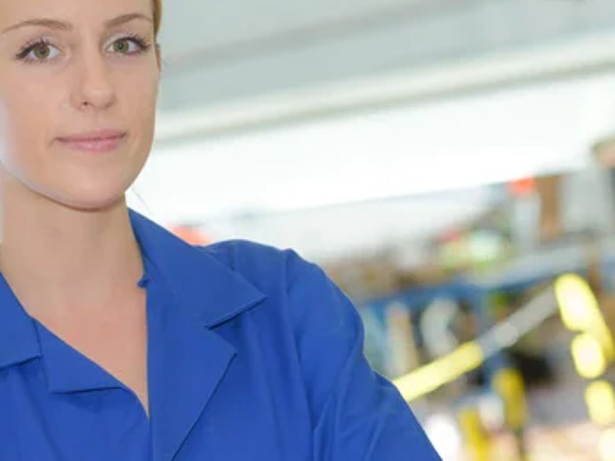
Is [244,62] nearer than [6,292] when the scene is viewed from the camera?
No

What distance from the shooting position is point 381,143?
4.35 m

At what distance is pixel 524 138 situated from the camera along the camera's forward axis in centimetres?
419

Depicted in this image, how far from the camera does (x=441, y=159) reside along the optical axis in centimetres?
431

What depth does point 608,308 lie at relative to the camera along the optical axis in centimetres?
801

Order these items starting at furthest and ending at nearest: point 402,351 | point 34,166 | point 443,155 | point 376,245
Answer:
point 376,245 → point 402,351 → point 443,155 → point 34,166

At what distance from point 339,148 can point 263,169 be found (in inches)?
10.3

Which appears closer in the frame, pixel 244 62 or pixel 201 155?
pixel 201 155

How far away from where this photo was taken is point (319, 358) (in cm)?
99

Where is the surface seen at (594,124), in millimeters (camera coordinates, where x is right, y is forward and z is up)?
(822, 4174, 306)

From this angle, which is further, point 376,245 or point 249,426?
point 376,245

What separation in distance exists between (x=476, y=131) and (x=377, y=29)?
335cm

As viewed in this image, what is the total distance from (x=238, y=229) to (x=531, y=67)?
11.6ft

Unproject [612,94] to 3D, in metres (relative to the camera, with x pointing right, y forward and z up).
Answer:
(0.86, 4.13, 0.39)

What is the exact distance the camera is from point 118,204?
98 centimetres

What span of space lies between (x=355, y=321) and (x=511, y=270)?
7.00 meters

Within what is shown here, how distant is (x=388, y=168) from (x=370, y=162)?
6 centimetres

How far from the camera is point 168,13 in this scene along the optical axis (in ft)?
25.9

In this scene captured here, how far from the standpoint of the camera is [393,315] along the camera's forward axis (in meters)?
7.16

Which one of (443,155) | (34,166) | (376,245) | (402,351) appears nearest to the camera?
(34,166)

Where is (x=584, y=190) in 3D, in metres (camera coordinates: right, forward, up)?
(1.95, 10.31, 0.28)

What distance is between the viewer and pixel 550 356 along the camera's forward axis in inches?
300

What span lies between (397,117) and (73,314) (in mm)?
3463
